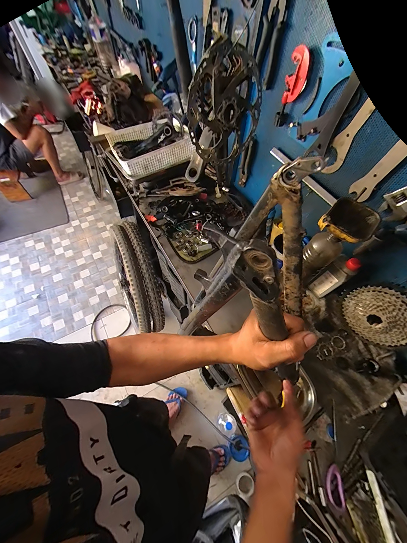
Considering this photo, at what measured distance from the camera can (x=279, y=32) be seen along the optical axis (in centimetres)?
49.3

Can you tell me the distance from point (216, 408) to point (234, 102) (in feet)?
4.493

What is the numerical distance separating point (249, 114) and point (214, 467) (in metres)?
1.504

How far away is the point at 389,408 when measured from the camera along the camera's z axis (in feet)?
1.673

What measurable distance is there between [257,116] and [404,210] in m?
0.379

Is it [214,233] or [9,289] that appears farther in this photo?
[9,289]

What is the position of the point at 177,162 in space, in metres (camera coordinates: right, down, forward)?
(-0.111, -0.453, 0.867)

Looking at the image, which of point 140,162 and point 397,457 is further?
point 140,162

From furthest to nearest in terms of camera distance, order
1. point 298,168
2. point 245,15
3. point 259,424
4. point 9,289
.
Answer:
point 9,289 → point 245,15 → point 259,424 → point 298,168

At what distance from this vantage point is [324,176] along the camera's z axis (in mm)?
543

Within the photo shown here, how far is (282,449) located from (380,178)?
1.855 ft

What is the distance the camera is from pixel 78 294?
153.0 centimetres

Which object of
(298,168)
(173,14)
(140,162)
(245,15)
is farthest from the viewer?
(140,162)

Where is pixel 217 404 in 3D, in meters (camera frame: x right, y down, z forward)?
(0.079, 0.783, 1.185)

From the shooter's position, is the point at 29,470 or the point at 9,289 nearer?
the point at 29,470

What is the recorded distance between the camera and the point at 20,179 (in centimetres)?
194.9

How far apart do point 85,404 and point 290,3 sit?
870 millimetres

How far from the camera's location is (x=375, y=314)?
0.528 metres

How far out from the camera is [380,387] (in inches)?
20.85

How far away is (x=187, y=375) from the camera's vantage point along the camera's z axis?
1296 millimetres

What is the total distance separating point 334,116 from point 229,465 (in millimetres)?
1496

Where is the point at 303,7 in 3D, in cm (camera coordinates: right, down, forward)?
(21.0, -55.3, 44.0)

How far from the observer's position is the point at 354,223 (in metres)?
0.448
